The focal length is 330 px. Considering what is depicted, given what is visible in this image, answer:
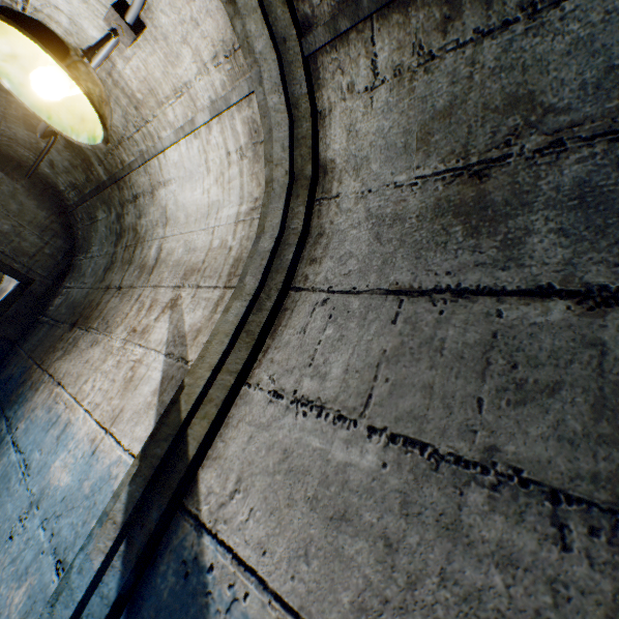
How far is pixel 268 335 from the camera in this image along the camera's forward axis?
1044 mm

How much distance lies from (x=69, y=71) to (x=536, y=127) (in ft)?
4.47

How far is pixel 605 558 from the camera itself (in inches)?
15.9

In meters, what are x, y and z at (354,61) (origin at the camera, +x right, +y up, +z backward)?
(0.14, 0.76, -1.01)

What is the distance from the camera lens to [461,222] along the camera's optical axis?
0.78 meters

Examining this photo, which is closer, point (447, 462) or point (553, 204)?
point (447, 462)

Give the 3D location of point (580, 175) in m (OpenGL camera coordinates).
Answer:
(0.54, 0.27, -0.64)

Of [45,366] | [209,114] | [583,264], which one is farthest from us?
[45,366]

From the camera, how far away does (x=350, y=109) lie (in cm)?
106

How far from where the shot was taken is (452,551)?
0.49m

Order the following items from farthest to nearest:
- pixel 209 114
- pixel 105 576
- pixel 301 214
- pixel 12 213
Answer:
pixel 12 213, pixel 209 114, pixel 301 214, pixel 105 576

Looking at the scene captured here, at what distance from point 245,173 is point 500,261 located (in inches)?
45.3

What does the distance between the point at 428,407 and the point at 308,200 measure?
2.61 ft

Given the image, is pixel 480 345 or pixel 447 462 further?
pixel 480 345

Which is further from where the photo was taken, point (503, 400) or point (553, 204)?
point (553, 204)

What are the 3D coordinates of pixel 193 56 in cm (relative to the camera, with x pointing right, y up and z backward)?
(-49, 108, -141)

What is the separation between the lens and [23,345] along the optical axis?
10.1 feet

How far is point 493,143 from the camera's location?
0.77 metres

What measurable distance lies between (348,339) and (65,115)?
153 cm

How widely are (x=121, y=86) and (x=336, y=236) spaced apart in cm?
162

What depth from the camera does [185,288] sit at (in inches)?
63.5

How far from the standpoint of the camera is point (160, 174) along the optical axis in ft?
6.62

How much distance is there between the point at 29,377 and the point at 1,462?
77 cm
